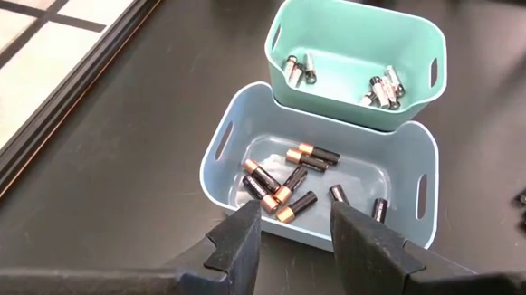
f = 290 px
(1) To tow the blue bin at (388, 159) closer to the centre of the photo, which side of it should the rope be tied to, left or right?
Solution: left
(2) If you kept only the pixel columns with index above width / 2, would the part of the blue bin at (388, 159) still be visible?
Solution: yes
